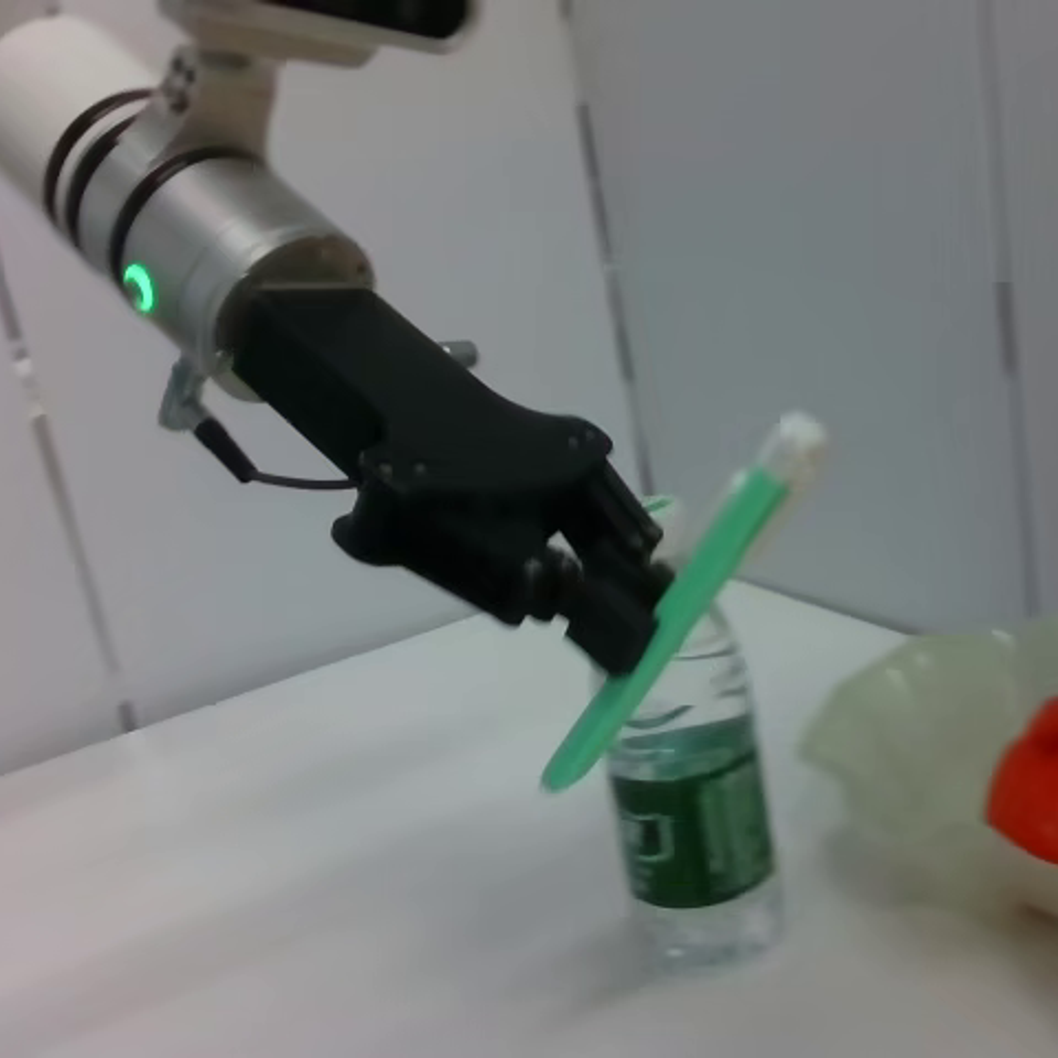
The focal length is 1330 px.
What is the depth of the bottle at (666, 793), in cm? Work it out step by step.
Real size ≈ 5.7 cm
Edges: (614, 801), (762, 779)
Size in the image = √((762 − 614)² + (801 − 779)²) = 150 px
Depth = focal length × real size ÷ size in the image = 1330 × 5.7 ÷ 150 = 50.5 cm
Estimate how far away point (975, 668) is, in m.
0.63
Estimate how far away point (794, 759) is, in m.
0.68
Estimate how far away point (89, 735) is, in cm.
90.6
